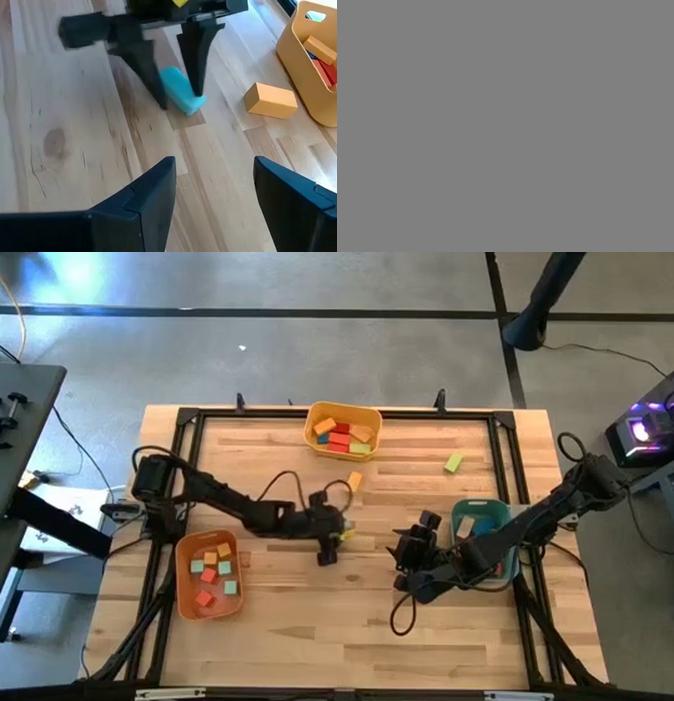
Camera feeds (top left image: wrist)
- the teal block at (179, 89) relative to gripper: left 2.9 centimetres / up 0.5 centimetres / forward 15.7 centimetres
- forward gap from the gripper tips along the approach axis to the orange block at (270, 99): 18.3 centimetres
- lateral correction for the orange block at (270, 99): right
